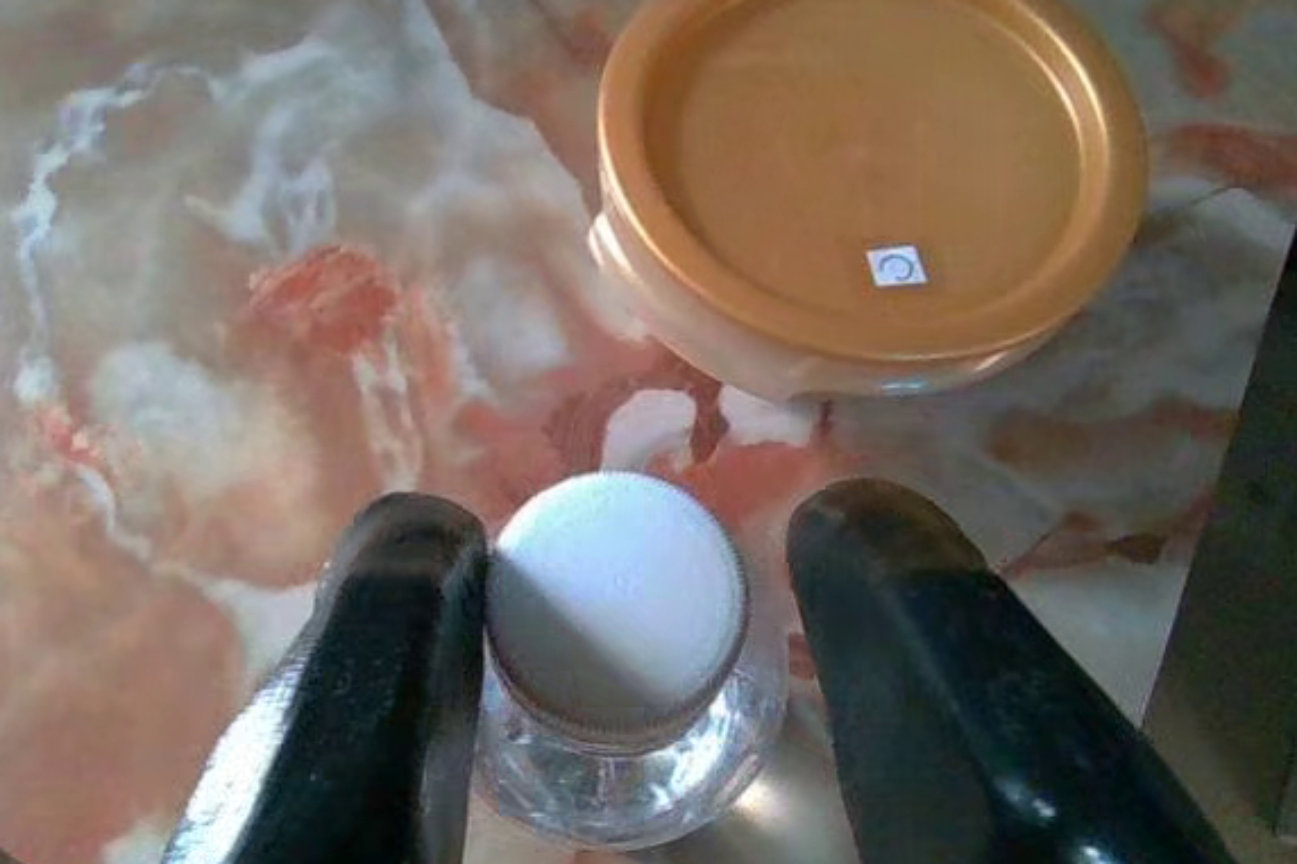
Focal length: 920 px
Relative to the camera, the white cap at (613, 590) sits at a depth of 4 inches.
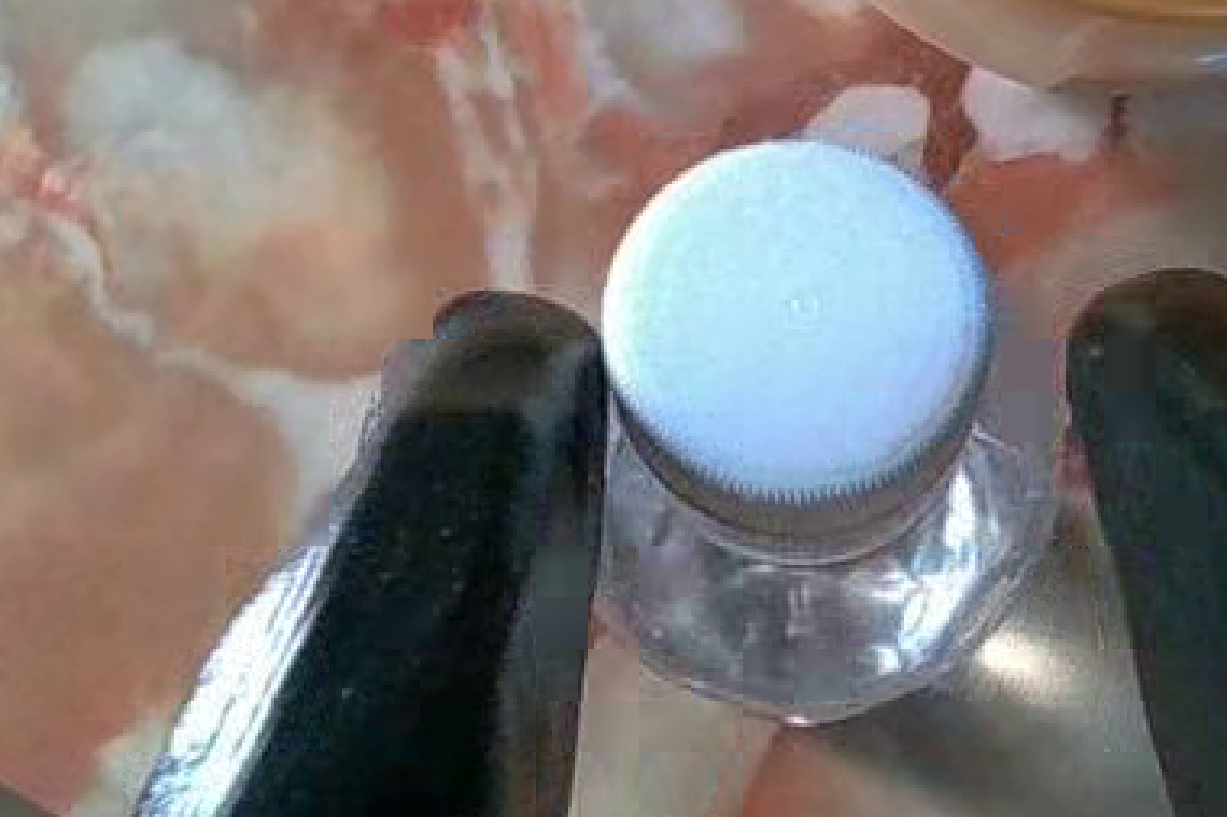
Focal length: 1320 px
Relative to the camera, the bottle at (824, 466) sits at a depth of 4 inches.
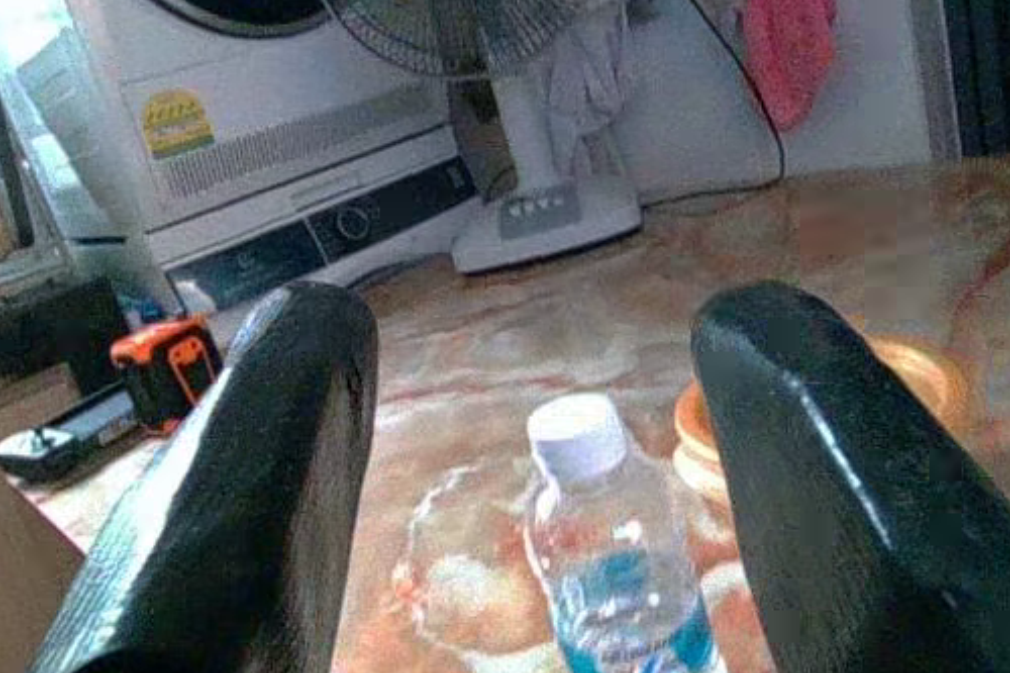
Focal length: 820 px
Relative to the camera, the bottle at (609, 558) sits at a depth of 10 inches.
